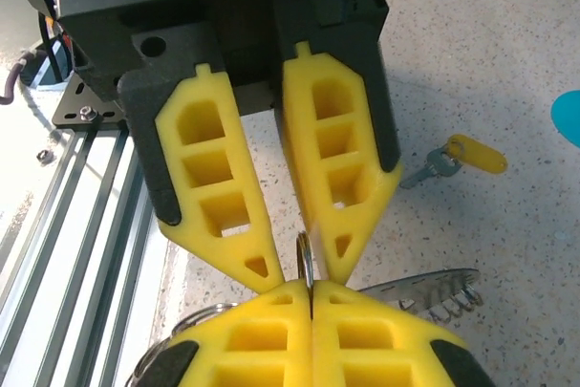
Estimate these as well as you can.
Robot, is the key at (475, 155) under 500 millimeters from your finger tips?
Yes.
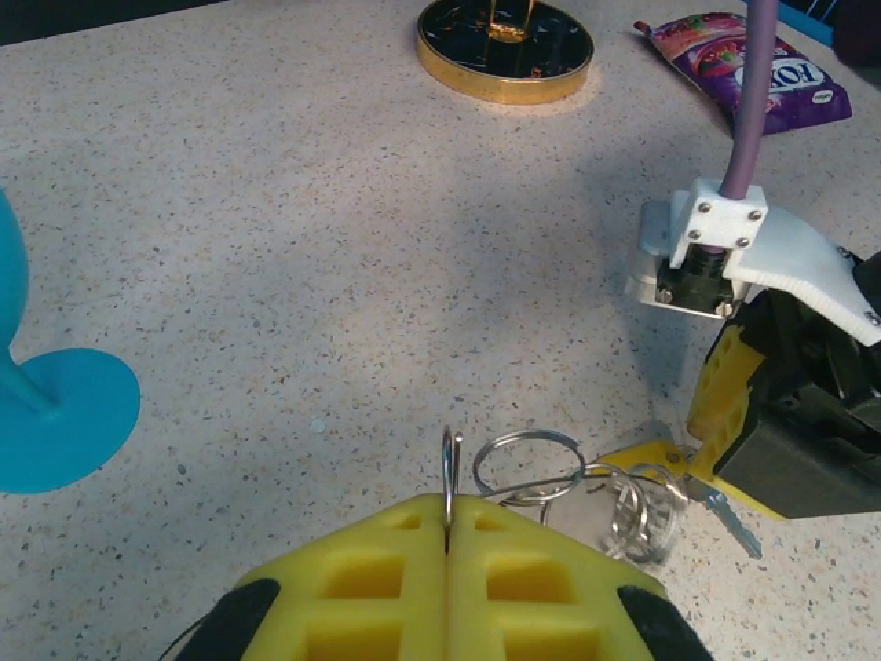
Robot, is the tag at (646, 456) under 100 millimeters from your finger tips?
No.
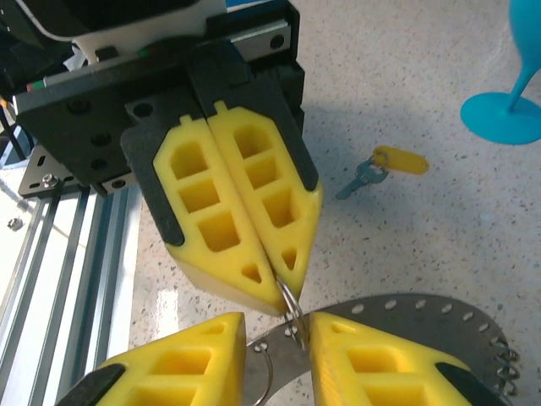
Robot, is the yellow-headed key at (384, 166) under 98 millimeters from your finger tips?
No.
